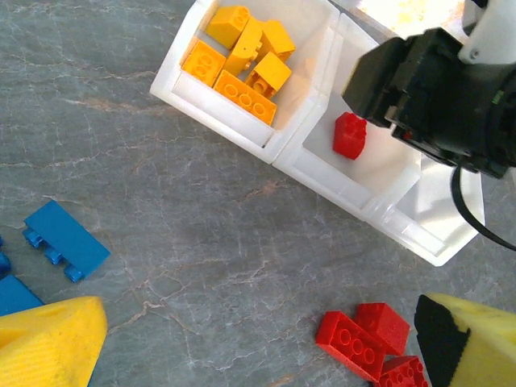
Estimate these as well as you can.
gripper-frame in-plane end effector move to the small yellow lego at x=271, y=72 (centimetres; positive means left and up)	[-1.2, 4.3]
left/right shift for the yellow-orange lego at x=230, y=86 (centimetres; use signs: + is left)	2.7
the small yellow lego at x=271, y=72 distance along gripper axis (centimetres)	26.8
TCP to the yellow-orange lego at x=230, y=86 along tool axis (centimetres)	24.3
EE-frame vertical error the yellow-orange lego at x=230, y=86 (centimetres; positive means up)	3.3
